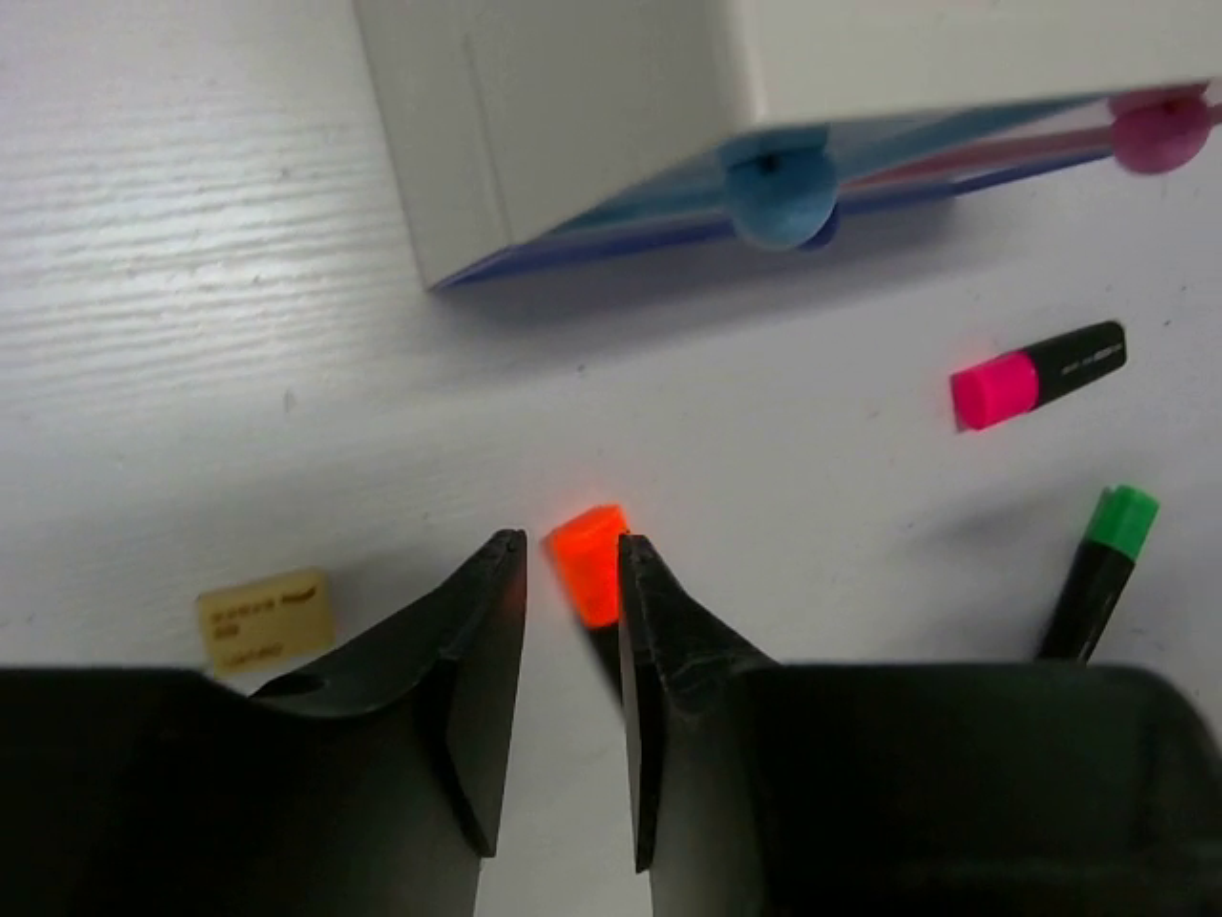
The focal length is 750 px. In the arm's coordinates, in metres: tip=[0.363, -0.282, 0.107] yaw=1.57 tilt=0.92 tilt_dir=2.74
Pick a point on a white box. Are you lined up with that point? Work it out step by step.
White box: pixel (541, 115)
Where the gripper would land if it went straight down: (445, 504)
Gap right in the picture ≈ -0.014 m, after correcting for the viewing angle (in raw pixels, the point is right of the landing spot)
Gap up in the picture ≈ 0.075 m
Picture right, in the arm's axes = (cos(yaw), sin(yaw)) = (cos(1.57), sin(1.57)) = (0.001, 1.000)
Picture up, in the arm's axes = (-sin(yaw), cos(yaw)) = (-1.000, 0.001)
Move = gap right · picture right + gap up · picture up = -0.014 · (0.001, 1.000) + 0.075 · (-1.000, 0.001) = (-0.075, -0.014) m
Goal = tip + move = (0.363, -0.282) + (-0.075, -0.014) = (0.288, -0.296) m
Distance to move = √((-0.075)² + (-0.014)²) = 0.076 m
Lined up (within 0.02 m)? 0.076 ≥ 0.02, so no
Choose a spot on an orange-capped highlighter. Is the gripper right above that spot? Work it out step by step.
Orange-capped highlighter: pixel (583, 549)
Where the gripper would land if it went straight down: (445, 504)
Gap right in the picture ≈ 0.040 m
Gap up in the picture ≈ -0.015 m
Picture right, in the arm's axes = (cos(yaw), sin(yaw)) = (cos(1.57), sin(1.57)) = (0.001, 1.000)
Picture up, in the arm's axes = (-sin(yaw), cos(yaw)) = (-1.000, 0.001)
Move = gap right · picture right + gap up · picture up = 0.040 · (0.001, 1.000) + (-0.015) · (-1.000, 0.001) = (0.015, 0.040) m
Goal = tip + move = (0.363, -0.282) + (0.015, 0.040) = (0.378, -0.242) m
Distance to move = √(0.015² + 0.040²) = 0.043 m
Lined up (within 0.02 m)? 0.043 ≥ 0.02, so no
